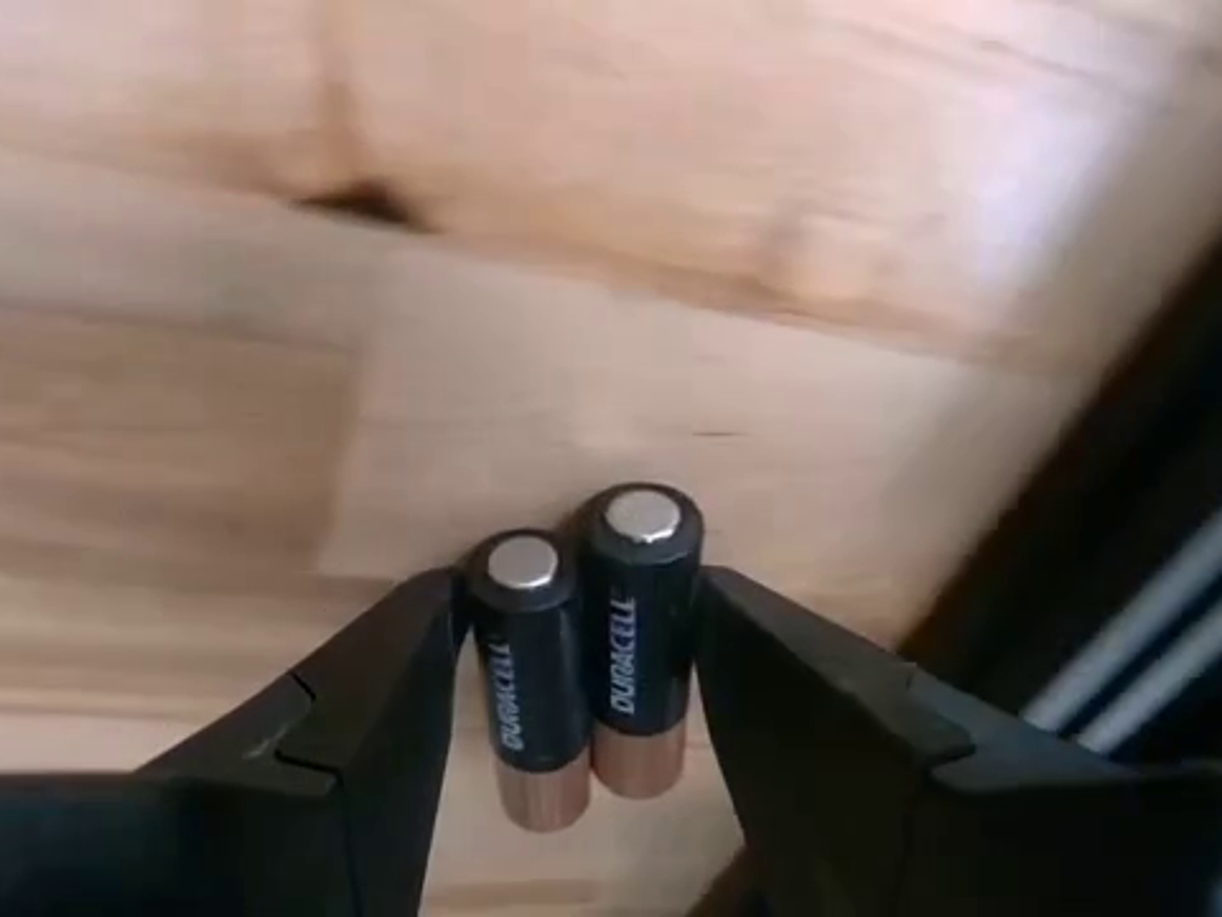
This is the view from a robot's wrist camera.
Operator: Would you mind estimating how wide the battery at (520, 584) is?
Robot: It measures about 12 mm.
